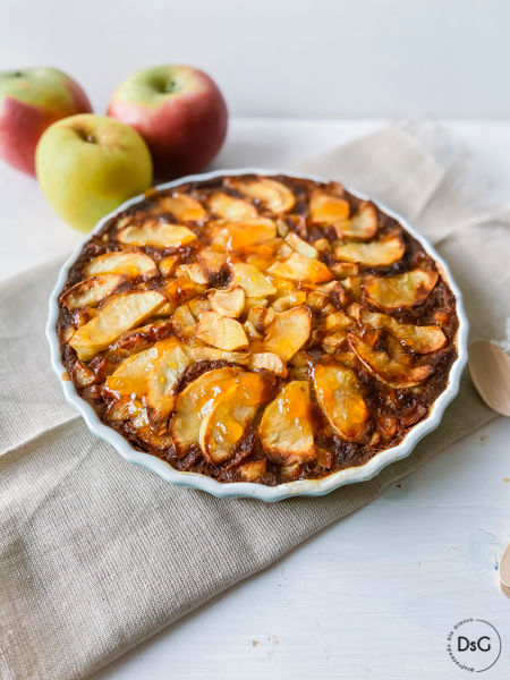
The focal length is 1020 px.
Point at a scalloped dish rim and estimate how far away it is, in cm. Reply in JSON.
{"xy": [261, 487], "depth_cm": 57.4}
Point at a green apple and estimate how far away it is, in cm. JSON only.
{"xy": [91, 167], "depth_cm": 70.9}
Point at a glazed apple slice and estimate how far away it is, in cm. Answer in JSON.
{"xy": [115, 321], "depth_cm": 63.1}
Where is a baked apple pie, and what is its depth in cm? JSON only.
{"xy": [257, 328], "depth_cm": 62.9}
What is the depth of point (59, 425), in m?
0.637
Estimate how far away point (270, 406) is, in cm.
59.5
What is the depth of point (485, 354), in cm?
66.7
